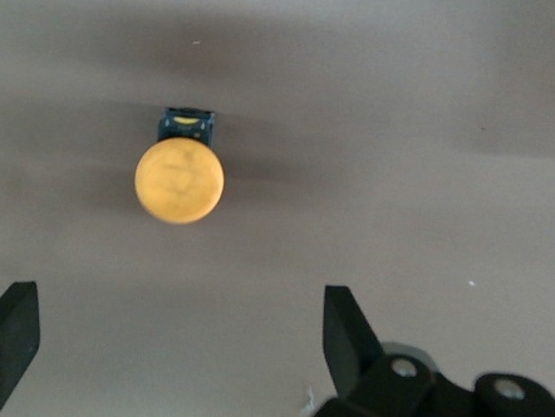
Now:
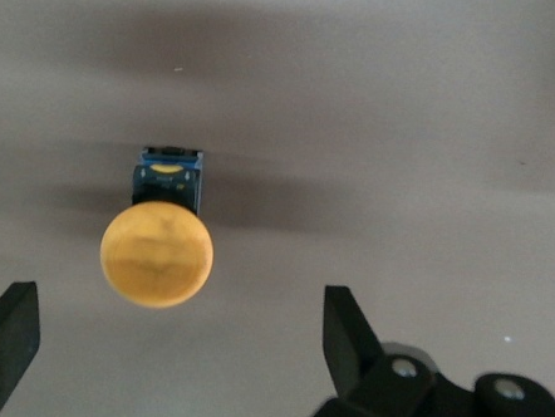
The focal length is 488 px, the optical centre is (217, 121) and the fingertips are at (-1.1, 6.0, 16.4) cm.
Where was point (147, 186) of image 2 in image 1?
[170, 133]
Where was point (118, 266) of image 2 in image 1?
[149, 188]
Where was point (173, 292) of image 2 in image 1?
[192, 209]
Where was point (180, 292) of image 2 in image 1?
[197, 209]
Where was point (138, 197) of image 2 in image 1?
[164, 138]
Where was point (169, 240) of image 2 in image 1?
[189, 167]
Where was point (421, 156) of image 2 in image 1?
[397, 121]
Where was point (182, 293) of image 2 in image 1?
[199, 210]
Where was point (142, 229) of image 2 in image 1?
[169, 158]
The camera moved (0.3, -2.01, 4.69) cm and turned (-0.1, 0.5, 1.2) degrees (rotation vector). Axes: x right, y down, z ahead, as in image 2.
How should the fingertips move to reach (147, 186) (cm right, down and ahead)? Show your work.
Same point in image 1: (170, 133)
Lens distortion: small
Without the rotation = (170, 133) rotated by (0.1, -0.5, -1.2) degrees = (166, 133)
Parallax in y = 133 − 186 = -53 px
Pixels from centre = 133 − 121 = 12 px
Depth = (focal length × move down − pixels from centre × move ahead) ÷ parallax = (488 × (-2.01) − 12 × 4.69) ÷ (-53) = (-980.88 − 56.28) ÷ (-53) = -1037.16 ÷ (-53) = 19.6 cm
Right of the camera = (x − centre x) × depth ÷ focal length = (147 − 217) × 19.6 ÷ 488 = -2.8 cm
Down from the camera = (y − centre y) × depth ÷ focal length = (186 − 121) × 19.6 ÷ 488 = 2.6 cm
From the fingertips = (right, down, depth) − fingertips = (-2.8, 2.6, 19.6) − (-1.1, 6.0, 16.4) = (-1.7, -3.4, 3.2) cm
Is that point where the fingertips would close? no
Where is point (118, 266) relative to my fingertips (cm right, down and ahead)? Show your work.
Same point in image 1: (149, 188)
Lens distortion: small
Without the rotation = (149, 188) rotated by (0.1, -0.5, -1.2) degrees = (146, 189)
Parallax in y = 189 − 266 = -77 px
Pixels from centre = 189 − 121 = 68 px
Depth = (focal length × move down − pixels from centre × move ahead) ÷ parallax = (488 × (-2.01) − 68 × 4.69) ÷ (-77) = (-980.88 − 318.92) ÷ (-77) = -1299.8 ÷ (-77) = 16.9 cm
Right of the camera = (x − centre x) × depth ÷ focal length = (118 − 217) × 16.9 ÷ 488 = -3.4 cm
Down from the camera = (y − centre y) × depth ÷ focal length = (266 − 121) × 16.9 ÷ 488 = 5.0 cm
From the fingertips = (right, down, depth) − fingertips = (-3.4, 5.0, 16.9) − (-1.1, 6.0, 16.4) = (-2.3, -1.0, 0.5) cm
Is that point where the fingertips would close? maybe
